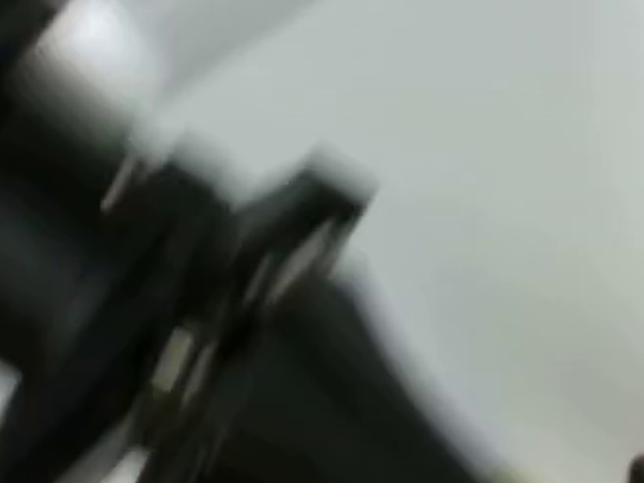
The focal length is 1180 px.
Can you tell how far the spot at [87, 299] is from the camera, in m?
0.196 meters.

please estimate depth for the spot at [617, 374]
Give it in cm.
78.6 centimeters.

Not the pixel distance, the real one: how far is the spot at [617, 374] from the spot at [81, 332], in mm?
638 millimeters.

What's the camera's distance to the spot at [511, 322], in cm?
78.5 centimeters.

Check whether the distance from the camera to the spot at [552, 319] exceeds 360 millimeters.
Yes.

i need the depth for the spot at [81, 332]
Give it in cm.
19.6 centimeters.

